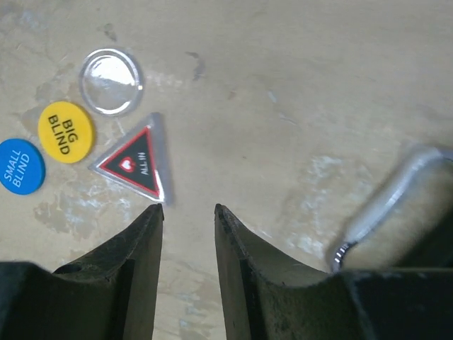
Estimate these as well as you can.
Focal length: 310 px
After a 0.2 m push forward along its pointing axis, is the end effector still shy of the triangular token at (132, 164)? Nope
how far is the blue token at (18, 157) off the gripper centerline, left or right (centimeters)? 14.5 cm left
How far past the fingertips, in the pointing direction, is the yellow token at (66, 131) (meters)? 0.111 m
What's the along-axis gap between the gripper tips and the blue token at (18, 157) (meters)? 0.108 m
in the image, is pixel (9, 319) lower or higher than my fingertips Lower
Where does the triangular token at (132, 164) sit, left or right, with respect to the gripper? Left
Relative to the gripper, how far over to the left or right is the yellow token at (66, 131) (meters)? 0.097 m left
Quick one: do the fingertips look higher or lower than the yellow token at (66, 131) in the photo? Lower
